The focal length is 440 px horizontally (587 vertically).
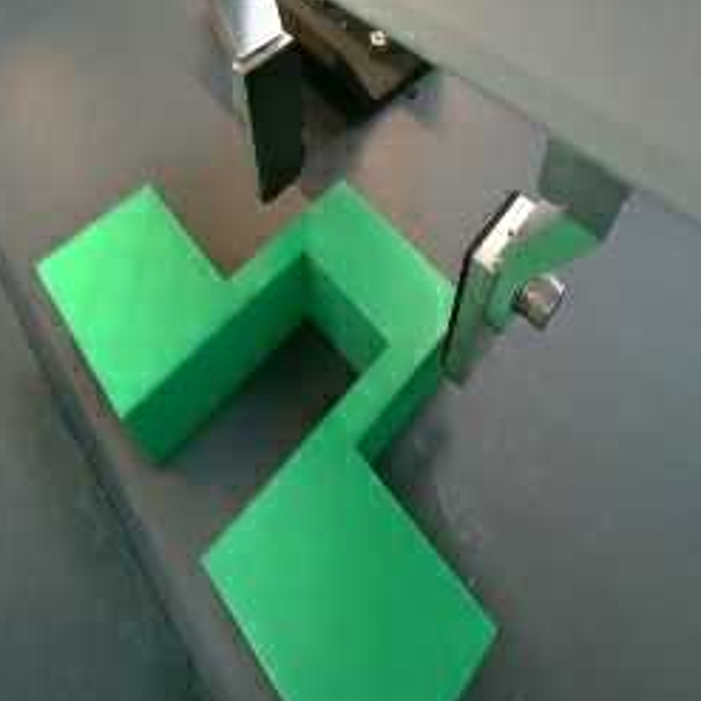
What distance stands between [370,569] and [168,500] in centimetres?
7.6

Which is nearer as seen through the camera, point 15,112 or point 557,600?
point 557,600

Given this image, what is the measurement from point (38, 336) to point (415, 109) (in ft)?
0.64

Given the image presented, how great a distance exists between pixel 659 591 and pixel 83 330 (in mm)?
193

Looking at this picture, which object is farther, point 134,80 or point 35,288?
point 134,80

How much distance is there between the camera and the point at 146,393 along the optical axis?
0.426 feet

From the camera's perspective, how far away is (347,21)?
0.842 ft

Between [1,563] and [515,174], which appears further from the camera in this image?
[515,174]

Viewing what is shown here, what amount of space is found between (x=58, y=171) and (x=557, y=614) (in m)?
0.25

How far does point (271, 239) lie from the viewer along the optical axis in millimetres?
197

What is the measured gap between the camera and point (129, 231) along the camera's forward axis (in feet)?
0.51

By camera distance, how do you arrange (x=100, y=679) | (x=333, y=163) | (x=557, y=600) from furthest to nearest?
(x=333, y=163) → (x=557, y=600) → (x=100, y=679)

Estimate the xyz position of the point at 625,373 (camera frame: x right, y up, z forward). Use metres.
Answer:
(0.107, -0.007, 0.174)

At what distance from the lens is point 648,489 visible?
0.15 meters

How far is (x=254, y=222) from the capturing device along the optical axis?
20.0 cm

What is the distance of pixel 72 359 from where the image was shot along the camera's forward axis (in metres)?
0.17

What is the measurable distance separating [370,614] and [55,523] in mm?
94

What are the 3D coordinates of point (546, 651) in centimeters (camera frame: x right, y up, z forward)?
(5.9, -6.8, 13.4)

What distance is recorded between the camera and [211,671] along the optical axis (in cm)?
12.8

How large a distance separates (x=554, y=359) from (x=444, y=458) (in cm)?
5.7

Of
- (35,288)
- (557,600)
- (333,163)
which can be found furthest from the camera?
(333,163)

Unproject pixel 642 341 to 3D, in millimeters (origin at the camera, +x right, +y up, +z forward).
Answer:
(118, 3, 180)

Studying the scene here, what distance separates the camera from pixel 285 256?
15.3 centimetres
